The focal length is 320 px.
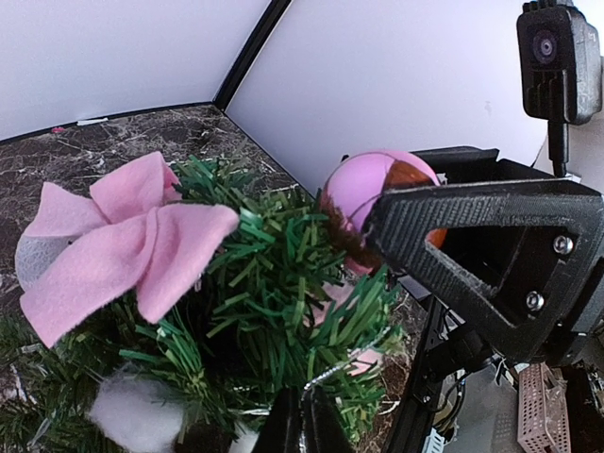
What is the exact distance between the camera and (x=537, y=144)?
497 mm

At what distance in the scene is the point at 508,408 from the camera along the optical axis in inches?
23.31

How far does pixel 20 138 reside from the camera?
36.5 cm

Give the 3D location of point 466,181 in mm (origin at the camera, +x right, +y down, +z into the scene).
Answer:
(83, -22, 139)

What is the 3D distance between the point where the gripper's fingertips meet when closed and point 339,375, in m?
0.015

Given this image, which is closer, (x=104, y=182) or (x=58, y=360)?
(x=58, y=360)

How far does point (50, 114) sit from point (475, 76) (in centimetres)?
78.0

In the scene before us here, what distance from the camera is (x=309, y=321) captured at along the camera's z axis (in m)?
0.097

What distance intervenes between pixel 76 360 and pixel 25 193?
370 millimetres

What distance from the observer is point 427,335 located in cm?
60.3

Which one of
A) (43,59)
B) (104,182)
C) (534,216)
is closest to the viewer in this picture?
(534,216)

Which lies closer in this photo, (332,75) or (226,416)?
(226,416)

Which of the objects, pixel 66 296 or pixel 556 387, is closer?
pixel 66 296

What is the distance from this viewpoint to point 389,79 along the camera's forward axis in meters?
0.605

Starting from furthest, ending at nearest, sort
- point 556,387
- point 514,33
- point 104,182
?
1. point 556,387
2. point 514,33
3. point 104,182

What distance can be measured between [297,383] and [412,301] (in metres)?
0.633

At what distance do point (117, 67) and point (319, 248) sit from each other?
1.878ft

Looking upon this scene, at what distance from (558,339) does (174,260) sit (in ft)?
0.468

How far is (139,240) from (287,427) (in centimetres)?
8.0

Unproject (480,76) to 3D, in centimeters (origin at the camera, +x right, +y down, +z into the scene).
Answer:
(36.4, -29.3, 51.0)

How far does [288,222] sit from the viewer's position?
0.327 feet

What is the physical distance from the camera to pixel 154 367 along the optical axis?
8.9cm

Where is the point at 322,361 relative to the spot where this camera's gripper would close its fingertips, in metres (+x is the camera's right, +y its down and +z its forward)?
(0.006, -0.012, 0.002)

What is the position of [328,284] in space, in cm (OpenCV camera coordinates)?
(1.1, 1.8, 10.1)

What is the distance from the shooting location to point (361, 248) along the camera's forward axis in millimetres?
99

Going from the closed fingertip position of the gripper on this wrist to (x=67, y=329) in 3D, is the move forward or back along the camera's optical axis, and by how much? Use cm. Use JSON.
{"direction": "back", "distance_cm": 1.9}

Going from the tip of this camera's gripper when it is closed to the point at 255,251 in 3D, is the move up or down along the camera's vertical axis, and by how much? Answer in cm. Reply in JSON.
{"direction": "up", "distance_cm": 4.7}
